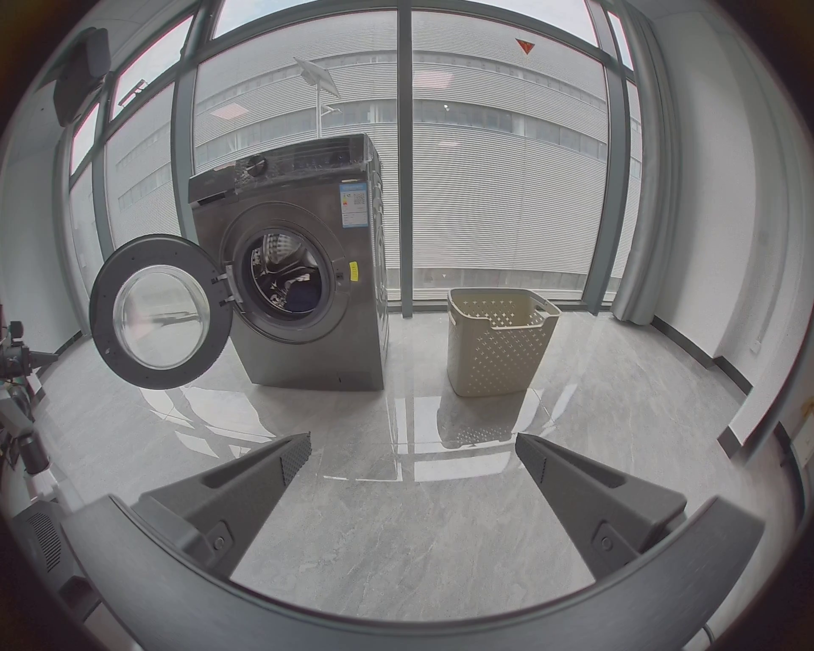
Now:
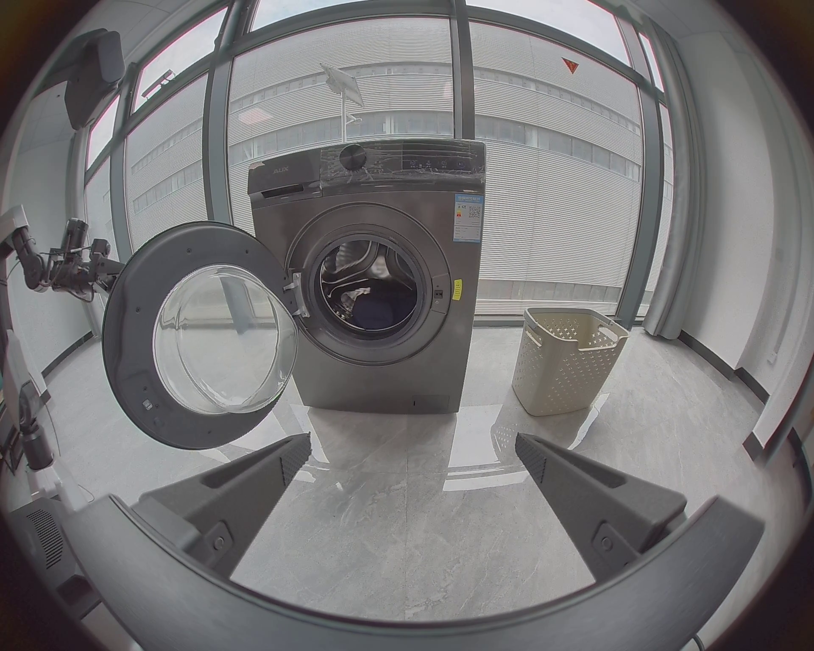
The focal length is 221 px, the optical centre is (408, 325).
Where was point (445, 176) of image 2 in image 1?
[329, 170]
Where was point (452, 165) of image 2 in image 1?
[334, 159]
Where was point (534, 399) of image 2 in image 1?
[458, 380]
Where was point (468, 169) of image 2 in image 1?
[348, 161]
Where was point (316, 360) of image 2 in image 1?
[254, 340]
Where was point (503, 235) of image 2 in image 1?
[451, 220]
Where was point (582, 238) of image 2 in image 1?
[538, 220]
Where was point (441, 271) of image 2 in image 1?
[338, 255]
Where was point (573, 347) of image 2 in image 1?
[485, 325]
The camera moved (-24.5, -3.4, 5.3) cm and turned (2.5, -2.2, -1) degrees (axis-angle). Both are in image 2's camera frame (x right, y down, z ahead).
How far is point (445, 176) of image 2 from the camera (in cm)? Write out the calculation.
Same point in image 1: (329, 170)
Lens distortion: too large to triangulate
Estimated depth ≈ 41.6 cm
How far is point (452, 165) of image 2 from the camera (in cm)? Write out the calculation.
Same point in image 1: (334, 159)
Lens distortion: too large to triangulate
Estimated depth ≈ 40.6 cm
